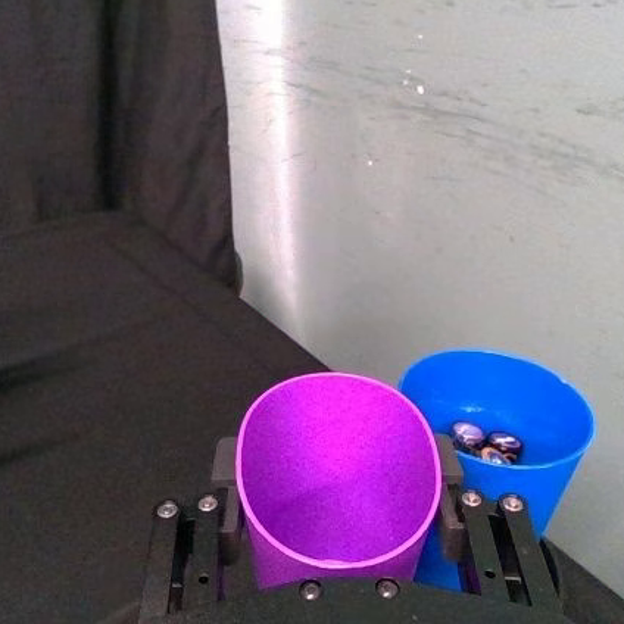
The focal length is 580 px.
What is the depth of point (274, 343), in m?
0.542
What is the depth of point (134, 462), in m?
0.409
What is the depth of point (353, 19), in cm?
76.7
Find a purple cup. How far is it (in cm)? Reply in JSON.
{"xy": [337, 451], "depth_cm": 17.1}
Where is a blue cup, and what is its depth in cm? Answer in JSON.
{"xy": [487, 389], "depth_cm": 22.6}
